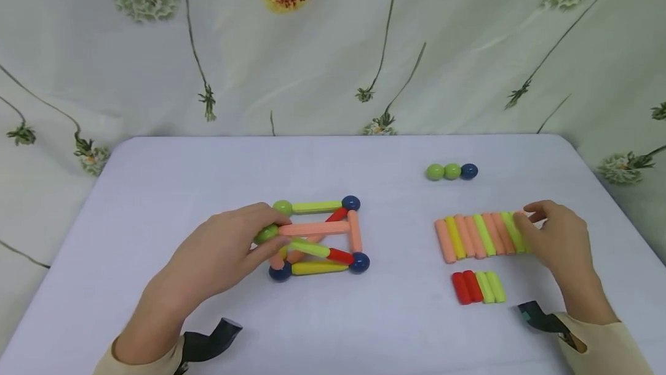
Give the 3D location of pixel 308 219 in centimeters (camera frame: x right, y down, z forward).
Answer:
(-4.2, 6.3, 52.3)

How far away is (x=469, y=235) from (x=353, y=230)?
0.20 m

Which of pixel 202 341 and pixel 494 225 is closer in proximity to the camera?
pixel 202 341

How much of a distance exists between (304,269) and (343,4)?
42.7cm

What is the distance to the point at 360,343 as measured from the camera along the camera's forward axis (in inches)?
15.97

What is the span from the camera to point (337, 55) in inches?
19.00

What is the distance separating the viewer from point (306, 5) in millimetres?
426

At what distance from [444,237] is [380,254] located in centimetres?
11.7

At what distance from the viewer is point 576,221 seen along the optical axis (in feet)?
1.29

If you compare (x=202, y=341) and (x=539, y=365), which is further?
(x=539, y=365)

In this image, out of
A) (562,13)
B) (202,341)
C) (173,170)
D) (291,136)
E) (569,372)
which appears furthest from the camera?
(291,136)

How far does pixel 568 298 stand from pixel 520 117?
0.46m

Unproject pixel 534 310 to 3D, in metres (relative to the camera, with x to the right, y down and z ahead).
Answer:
(0.289, 0.195, 0.402)

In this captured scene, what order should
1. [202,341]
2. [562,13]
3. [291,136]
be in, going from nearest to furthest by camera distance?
[202,341]
[562,13]
[291,136]

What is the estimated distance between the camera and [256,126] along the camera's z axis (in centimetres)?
63.7

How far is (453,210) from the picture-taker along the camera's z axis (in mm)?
547

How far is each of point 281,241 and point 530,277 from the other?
0.39 meters

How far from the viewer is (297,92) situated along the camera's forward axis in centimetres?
55.3

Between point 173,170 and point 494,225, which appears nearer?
point 494,225

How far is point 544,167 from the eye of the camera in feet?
2.01

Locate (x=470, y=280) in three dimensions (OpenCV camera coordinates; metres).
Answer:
(0.217, 0.162, 0.450)

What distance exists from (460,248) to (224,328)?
14.65 inches

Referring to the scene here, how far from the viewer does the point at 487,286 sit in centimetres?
44.7
